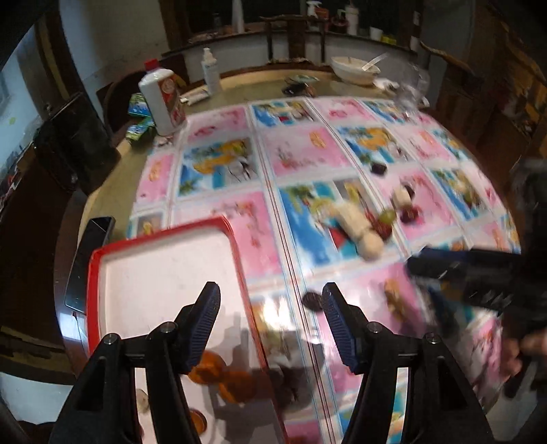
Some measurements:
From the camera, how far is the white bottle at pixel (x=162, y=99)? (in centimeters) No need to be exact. approximately 32 cm
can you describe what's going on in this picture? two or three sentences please a black gripper reaches over a table with a colorful, cartoon-style patterned cover. there's a red-rimmed white tray on the left with a few orange-brown items in it, and several small food-like items are scattered on the cover. bottles and a bowl sit toward the far side, and another black gripper comes in from the right, with a hand near it.
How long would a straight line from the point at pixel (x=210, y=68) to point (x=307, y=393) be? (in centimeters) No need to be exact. approximately 73 cm
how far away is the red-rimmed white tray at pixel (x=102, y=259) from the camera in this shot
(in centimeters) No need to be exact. approximately 22 cm
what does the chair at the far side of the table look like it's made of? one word wood
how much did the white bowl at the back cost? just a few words can't tell from the photo
